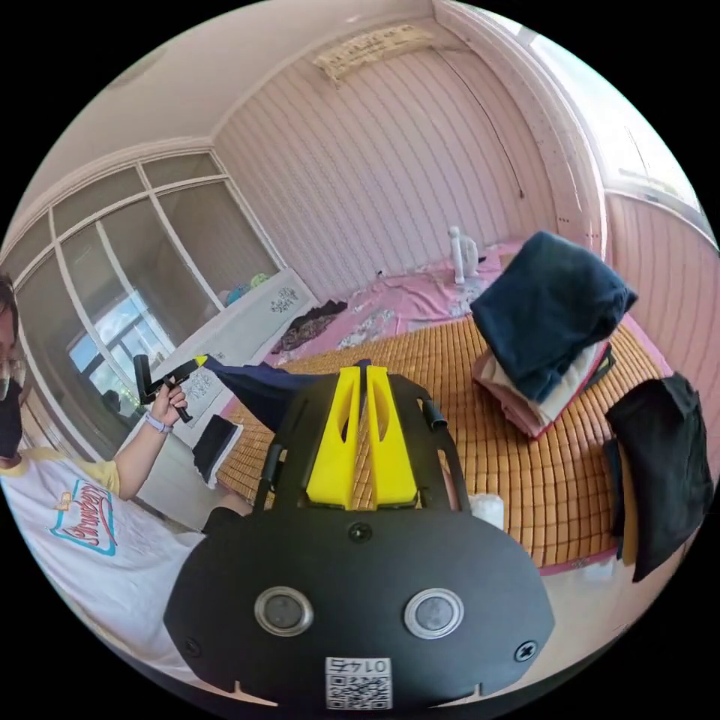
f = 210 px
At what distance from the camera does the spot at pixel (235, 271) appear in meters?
~1.59 m
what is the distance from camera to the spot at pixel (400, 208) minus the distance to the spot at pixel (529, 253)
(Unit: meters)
~1.07 m
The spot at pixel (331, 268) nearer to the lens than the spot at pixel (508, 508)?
no
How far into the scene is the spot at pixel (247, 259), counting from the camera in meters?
~1.71 m
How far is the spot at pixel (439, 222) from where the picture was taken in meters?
~1.37 m
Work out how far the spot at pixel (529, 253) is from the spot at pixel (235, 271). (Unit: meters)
~2.08 m
